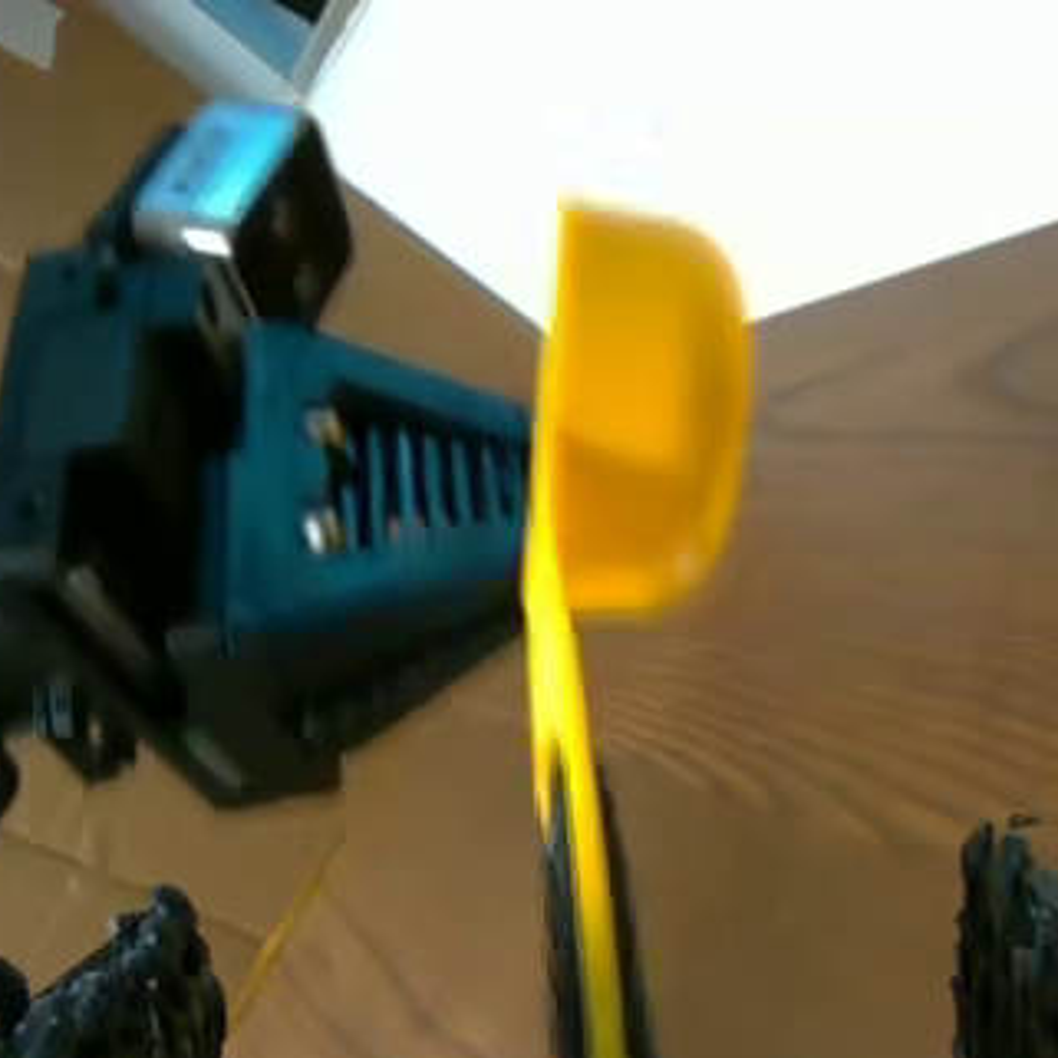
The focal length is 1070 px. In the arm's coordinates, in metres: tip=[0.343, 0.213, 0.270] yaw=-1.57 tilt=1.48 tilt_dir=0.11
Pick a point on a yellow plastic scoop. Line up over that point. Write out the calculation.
Yellow plastic scoop: pixel (641, 393)
Going straight down, the gripper lands: right of the picture
Gap right in the picture ≈ 0.028 m (as if seen from straight overhead; perspective puts the point's pixel left of the landing spot)
Gap up in the picture ≈ 0.068 m
Picture right, in the arm's axes = (cos(yaw), sin(yaw)) = (cos(-1.57), sin(-1.57)) = (0.001, -1.000)
Picture up, in the arm's axes = (-sin(yaw), cos(yaw)) = (1.000, 0.001)
Move = gap right × picture right + gap up × picture up = 0.028 × (0.001, -1.000) + 0.068 × (1.000, 0.001) = (0.068, -0.028) m
Target = tip + move = (0.343, 0.213) + (0.068, -0.028) = (0.411, 0.185) m
Length of the move = √(0.068² + (-0.028)²) = 0.074 m
Lined up already (within 0.02 m)? 0.074 ≥ 0.02, so no
